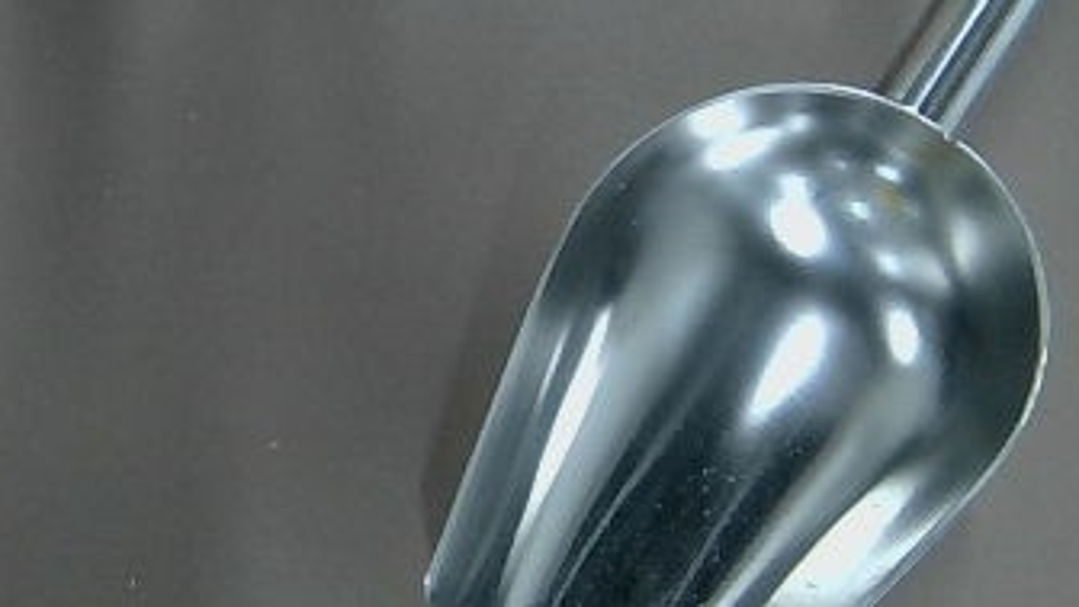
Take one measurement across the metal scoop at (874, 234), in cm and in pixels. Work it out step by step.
Actual size ≈ 8.3 cm
Edge pixels: (713, 98), (1042, 376)
Size in pixels = √((1042 - 713)² + (376 - 98)²) = 431 px
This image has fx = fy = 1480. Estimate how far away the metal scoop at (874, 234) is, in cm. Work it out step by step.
Distance from the camera = focal length × actual size / size in pixels = 1480 × 8.3 / 431 = 28.5 cm
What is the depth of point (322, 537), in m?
0.33
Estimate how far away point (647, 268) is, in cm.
30.4
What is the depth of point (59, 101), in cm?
34.1
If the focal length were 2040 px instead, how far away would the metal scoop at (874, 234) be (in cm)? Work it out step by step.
Distance from the camera = focal length × actual size / size in pixels = 2040 × 8.3 / 431 = 39.3 cm
